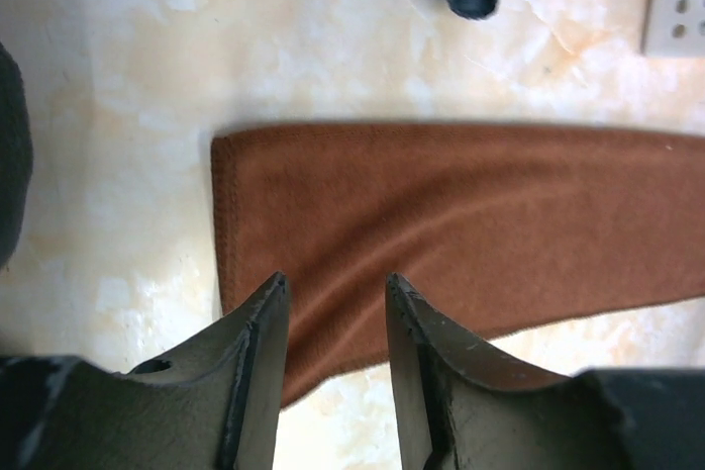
side offset the cloth at (544, 224)	5.6 inches right
fingertip plane to the cloth at (544, 224)	4.4 inches
